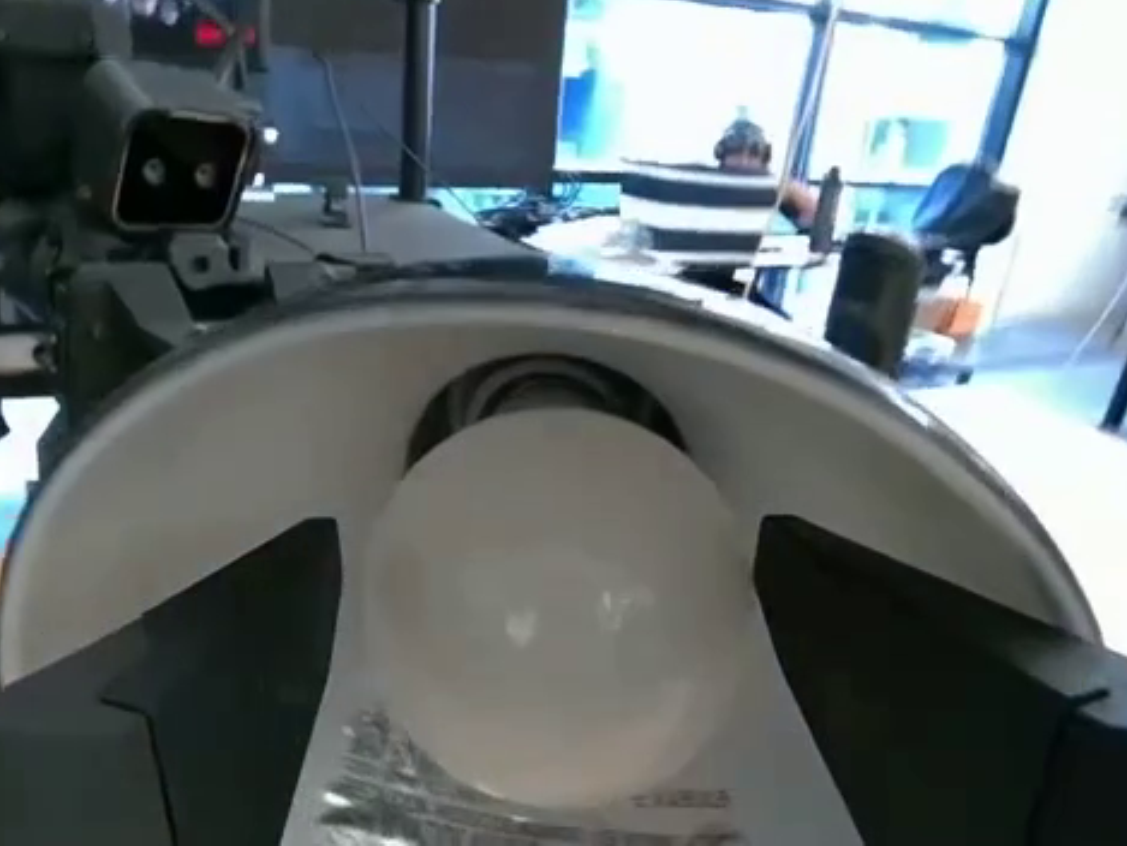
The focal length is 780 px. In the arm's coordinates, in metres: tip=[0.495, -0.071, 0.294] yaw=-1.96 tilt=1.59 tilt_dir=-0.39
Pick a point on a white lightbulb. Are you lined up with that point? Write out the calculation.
White lightbulb: at (537, 609)
Going straight down, the gripper lands at: (537, 708)
Error right in the image ≈ 0.000 m
Error up in the image ≈ 0.006 m
Image right, in the arm's axes = (cos(yaw), sin(yaw)) = (cos(-1.96), sin(-1.96)) = (-0.379, -0.925)
Image up, in the arm's axes = (-sin(yaw), cos(yaw)) = (0.925, -0.379)
Move = error right · image right + error up · image up = 0.000 · (-0.379, -0.925) + 0.006 · (0.925, -0.379) = (0.006, -0.002) m
Target = tip + move = (0.495, -0.071) + (0.006, -0.002) = (0.501, -0.073) m
Distance to move = √(0.006² + (-0.002)²) = 0.006 m
Lined up (within 0.02 m)? 0.006 < 0.02, so yes
